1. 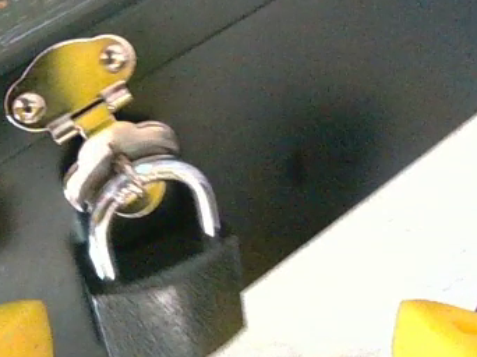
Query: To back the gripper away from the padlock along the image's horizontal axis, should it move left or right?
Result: right
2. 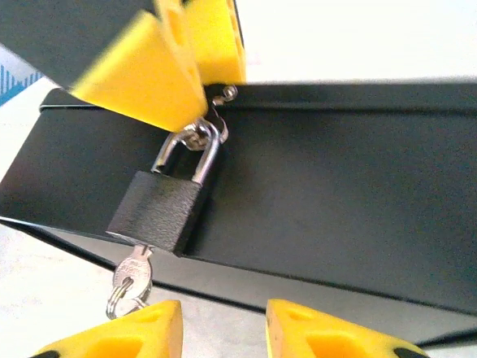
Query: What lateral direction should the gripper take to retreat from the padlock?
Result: right
